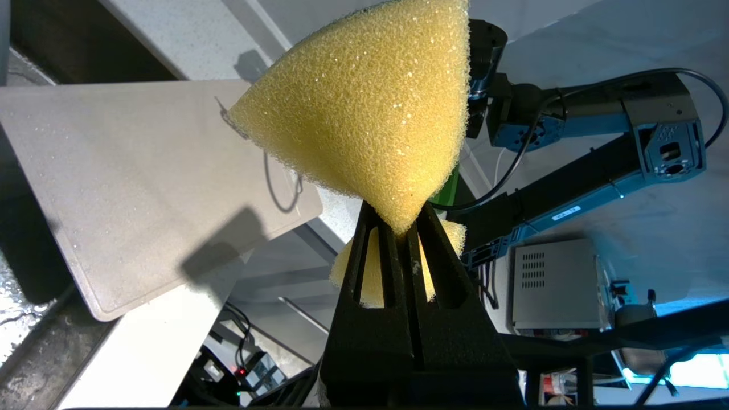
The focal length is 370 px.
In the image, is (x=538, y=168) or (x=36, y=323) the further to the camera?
(x=538, y=168)

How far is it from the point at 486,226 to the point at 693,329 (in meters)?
0.357

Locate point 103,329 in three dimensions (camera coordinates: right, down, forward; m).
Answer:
(-0.283, 0.129, 0.394)

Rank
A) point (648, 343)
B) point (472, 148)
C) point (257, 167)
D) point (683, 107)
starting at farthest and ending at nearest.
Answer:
1. point (472, 148)
2. point (257, 167)
3. point (683, 107)
4. point (648, 343)

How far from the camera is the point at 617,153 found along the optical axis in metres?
0.497

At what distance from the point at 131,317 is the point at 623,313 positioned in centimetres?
149.0

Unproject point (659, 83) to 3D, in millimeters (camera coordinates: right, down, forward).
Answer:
(353, -152, 447)

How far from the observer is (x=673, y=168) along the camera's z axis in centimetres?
45.7

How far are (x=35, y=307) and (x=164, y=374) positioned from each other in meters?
0.246

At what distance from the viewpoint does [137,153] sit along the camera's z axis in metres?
0.440

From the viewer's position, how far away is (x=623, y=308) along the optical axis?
133.4 cm

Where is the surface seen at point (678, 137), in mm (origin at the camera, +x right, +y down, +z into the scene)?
(369, -86, 439)

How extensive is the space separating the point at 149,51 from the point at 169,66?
0.093 ft

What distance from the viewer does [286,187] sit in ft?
2.032

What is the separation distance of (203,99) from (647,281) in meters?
1.658

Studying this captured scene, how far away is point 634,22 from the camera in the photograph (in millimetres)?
814

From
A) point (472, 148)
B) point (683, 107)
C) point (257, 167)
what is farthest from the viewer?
point (472, 148)

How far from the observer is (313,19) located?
58.3cm

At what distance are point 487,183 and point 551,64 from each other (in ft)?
1.398

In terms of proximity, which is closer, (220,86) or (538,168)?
(220,86)

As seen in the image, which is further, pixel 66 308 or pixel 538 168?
pixel 538 168

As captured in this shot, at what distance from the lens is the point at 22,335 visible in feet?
1.591

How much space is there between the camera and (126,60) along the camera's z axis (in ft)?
1.666
